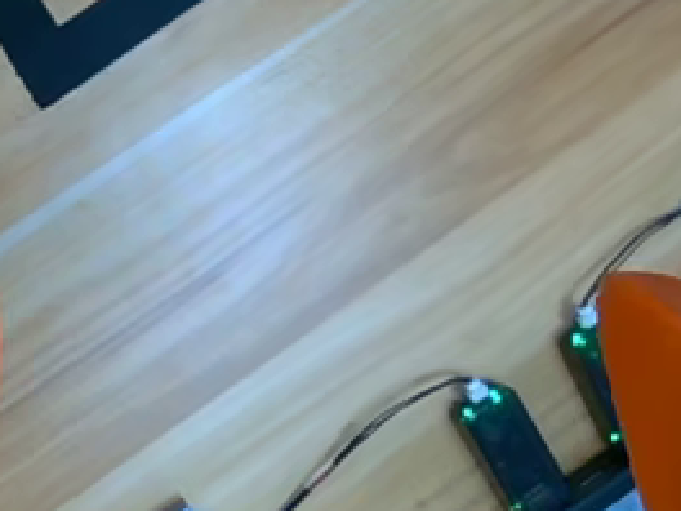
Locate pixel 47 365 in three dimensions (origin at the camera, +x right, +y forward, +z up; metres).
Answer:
(-0.102, 0.345, -0.038)

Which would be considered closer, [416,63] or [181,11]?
[181,11]

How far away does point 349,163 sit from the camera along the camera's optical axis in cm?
37.2

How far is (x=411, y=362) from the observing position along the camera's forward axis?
1.271 ft

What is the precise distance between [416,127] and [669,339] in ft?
0.858

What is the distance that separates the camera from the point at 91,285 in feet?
1.138

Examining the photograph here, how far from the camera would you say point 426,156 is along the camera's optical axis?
38.1 centimetres

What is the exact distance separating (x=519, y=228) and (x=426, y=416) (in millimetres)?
80

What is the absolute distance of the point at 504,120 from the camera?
38.9 centimetres

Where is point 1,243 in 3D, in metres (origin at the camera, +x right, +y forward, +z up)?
(-0.115, 0.336, 0.004)

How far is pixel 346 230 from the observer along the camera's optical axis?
374mm

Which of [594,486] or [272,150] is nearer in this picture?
[272,150]

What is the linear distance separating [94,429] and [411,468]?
4.80 inches

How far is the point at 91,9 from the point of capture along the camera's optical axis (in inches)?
13.29

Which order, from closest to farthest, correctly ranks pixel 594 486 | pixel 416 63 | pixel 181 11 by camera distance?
pixel 181 11 < pixel 416 63 < pixel 594 486

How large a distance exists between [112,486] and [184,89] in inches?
5.64

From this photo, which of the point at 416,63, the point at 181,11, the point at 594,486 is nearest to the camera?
the point at 181,11

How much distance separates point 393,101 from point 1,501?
0.200 metres

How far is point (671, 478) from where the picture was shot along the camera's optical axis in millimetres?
122

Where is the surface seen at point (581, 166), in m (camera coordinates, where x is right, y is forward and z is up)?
(0.092, 0.401, 0.034)

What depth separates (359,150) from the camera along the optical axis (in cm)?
37.2

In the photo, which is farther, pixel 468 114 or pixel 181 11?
pixel 468 114

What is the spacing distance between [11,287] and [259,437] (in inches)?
4.12
